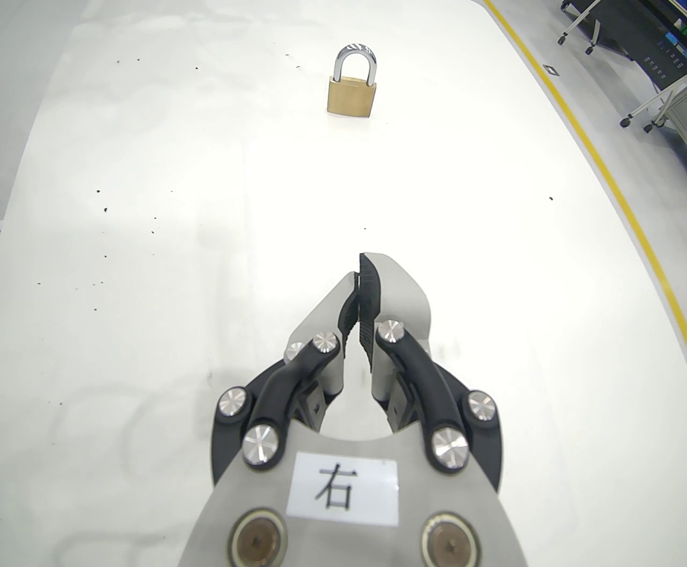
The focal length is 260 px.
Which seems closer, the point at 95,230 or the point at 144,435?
the point at 144,435

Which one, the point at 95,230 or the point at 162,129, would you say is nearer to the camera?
the point at 95,230

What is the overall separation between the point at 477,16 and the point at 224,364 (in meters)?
0.60

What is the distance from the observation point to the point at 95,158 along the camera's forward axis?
0.678ft

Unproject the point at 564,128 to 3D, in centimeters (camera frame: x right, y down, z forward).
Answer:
(28.2, -18.4, 31.5)

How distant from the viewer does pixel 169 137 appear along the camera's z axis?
0.22 meters

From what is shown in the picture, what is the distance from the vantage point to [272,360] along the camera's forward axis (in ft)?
0.56

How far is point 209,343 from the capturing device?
0.17m

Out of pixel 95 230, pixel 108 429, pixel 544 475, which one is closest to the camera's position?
pixel 108 429

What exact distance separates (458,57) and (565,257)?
0.979 ft

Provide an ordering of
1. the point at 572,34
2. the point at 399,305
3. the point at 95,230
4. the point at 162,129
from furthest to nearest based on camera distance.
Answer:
the point at 572,34 > the point at 162,129 > the point at 95,230 > the point at 399,305

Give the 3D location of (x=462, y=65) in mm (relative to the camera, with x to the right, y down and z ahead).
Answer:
(151, -270, 324)

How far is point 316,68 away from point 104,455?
1.282 ft

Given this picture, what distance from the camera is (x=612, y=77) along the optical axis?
2.06 meters

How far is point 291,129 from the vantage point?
24.4cm

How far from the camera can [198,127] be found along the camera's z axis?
0.756 ft

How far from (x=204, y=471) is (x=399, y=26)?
525 millimetres

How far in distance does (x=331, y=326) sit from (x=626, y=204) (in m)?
2.21

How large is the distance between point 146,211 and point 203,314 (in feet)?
0.34

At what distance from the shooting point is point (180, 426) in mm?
152

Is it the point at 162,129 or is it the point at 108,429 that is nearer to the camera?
the point at 108,429

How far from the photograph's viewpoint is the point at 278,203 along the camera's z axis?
21.4 centimetres

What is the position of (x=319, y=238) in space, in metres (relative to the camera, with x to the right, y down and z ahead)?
(-0.023, -0.026, 0.208)
